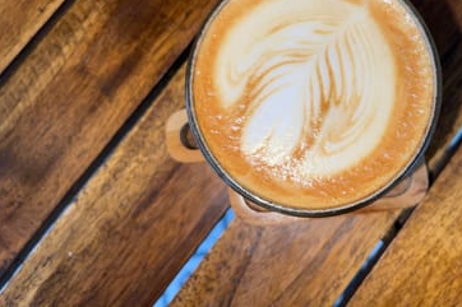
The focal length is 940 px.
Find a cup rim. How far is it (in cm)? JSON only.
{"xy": [359, 201], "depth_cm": 32.9}
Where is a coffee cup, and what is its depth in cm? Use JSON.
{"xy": [312, 93], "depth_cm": 33.1}
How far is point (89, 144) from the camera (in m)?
0.373
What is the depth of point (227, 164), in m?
0.333
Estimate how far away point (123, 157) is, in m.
0.372
